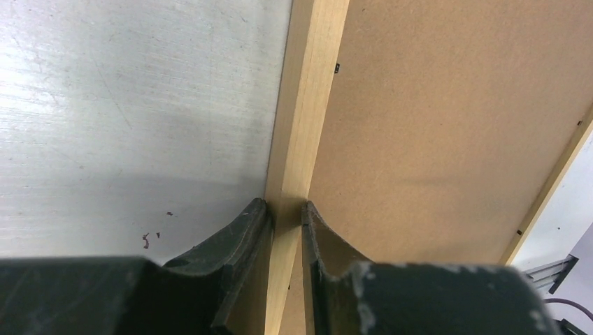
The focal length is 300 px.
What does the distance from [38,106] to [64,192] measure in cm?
3.2

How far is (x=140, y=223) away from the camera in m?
0.128

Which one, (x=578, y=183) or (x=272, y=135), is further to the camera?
(x=578, y=183)

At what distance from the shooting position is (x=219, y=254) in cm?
8.0

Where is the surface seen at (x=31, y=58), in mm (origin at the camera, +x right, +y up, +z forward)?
(-77, 33, 88)

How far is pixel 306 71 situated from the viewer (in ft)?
0.389

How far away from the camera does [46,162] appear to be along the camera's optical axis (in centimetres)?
10.1

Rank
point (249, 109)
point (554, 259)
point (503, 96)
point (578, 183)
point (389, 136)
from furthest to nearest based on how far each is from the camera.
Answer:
point (554, 259) → point (578, 183) → point (503, 96) → point (389, 136) → point (249, 109)

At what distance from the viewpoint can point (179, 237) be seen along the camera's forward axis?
0.459 ft

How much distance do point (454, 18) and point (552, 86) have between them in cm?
14.1

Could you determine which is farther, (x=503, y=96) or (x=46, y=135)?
(x=503, y=96)

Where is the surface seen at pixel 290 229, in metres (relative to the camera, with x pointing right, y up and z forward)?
(-0.002, -0.029, 0.152)

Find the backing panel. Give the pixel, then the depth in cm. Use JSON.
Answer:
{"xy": [447, 119], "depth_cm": 18.6}

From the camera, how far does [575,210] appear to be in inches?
17.78

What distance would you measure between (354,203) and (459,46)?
0.104 m

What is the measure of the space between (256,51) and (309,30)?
0.071 ft

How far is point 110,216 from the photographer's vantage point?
12.0cm

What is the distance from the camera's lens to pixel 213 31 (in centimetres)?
10.7
